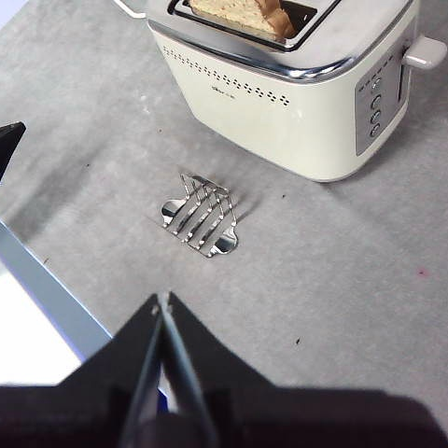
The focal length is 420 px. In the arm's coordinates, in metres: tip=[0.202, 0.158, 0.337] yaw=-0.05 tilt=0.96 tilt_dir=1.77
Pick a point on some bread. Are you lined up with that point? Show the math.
Bread: pixel (252, 16)
Where the gripper would land if lowered vertically: (277, 432)
Offset right in the picture ≈ 0.038 m, after correcting for the viewing angle (in raw pixels, the point is left of the landing spot)
Offset up in the picture ≈ 0.297 m
Picture right, in the arm's axes = (cos(yaw), sin(yaw)) = (cos(-0.05), sin(-0.05)) = (0.999, -0.050)
Picture up, in the arm's axes = (-sin(yaw), cos(yaw)) = (0.050, 0.999)
Move = offset right × picture right + offset up × picture up = 0.038 × (0.999, -0.050) + 0.297 × (0.050, 0.999) = (0.053, 0.295) m
Goal = tip + move = (0.202, 0.158) + (0.053, 0.295) = (0.255, 0.453) m
Distance to move = √(0.053² + 0.295²) = 0.300 m
Lined up (within 0.02 m)? 0.300 ≥ 0.02, so no
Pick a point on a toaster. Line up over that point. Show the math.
Toaster: pixel (315, 100)
Where the gripper would land if lowered vertically: (277, 432)
Offset right in the picture ≈ 0.077 m
Offset up in the picture ≈ 0.231 m
Picture right, in the arm's axes = (cos(yaw), sin(yaw)) = (cos(-0.05), sin(-0.05)) = (0.999, -0.050)
Picture up, in the arm's axes = (-sin(yaw), cos(yaw)) = (0.050, 0.999)
Move = offset right × picture right + offset up × picture up = 0.077 × (0.999, -0.050) + 0.231 × (0.050, 0.999) = (0.088, 0.227) m
Goal = tip + move = (0.202, 0.158) + (0.088, 0.227) = (0.290, 0.385) m
Distance to move = √(0.088² + 0.227²) = 0.243 m
Lined up before moving (within 0.02 m)? 0.243 ≥ 0.02, so no
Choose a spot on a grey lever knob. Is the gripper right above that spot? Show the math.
Grey lever knob: pixel (427, 53)
Where the gripper would land if lowered vertically: (277, 432)
Offset right in the picture ≈ 0.170 m
Offset up in the picture ≈ 0.264 m
Picture right, in the arm's axes = (cos(yaw), sin(yaw)) = (cos(-0.05), sin(-0.05)) = (0.999, -0.050)
Picture up, in the arm's axes = (-sin(yaw), cos(yaw)) = (0.050, 0.999)
Move = offset right × picture right + offset up × picture up = 0.170 × (0.999, -0.050) + 0.264 × (0.050, 0.999) = (0.183, 0.255) m
Goal = tip + move = (0.202, 0.158) + (0.183, 0.255) = (0.385, 0.413) m
Distance to move = √(0.183² + 0.255²) = 0.314 m
Lined up (within 0.02 m)? 0.314 ≥ 0.02, so no
